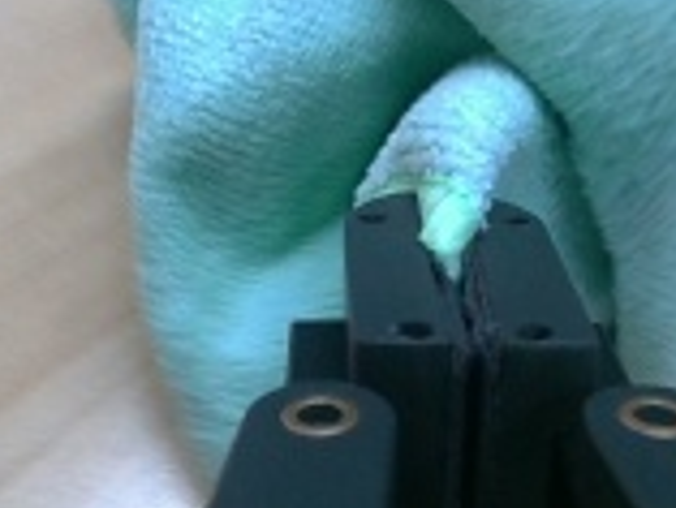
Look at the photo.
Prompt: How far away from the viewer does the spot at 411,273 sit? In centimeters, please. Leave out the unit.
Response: 9.4

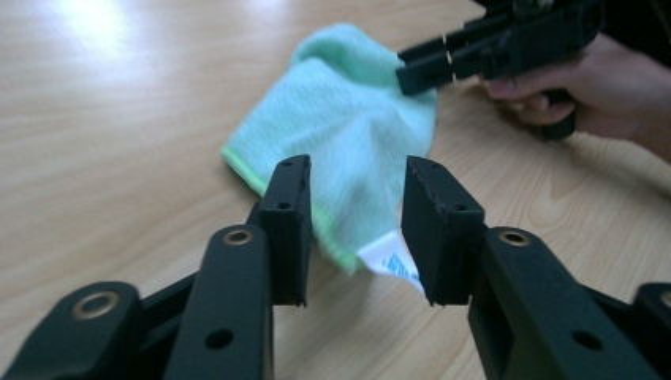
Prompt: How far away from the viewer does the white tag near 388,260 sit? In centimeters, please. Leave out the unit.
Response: 16.6

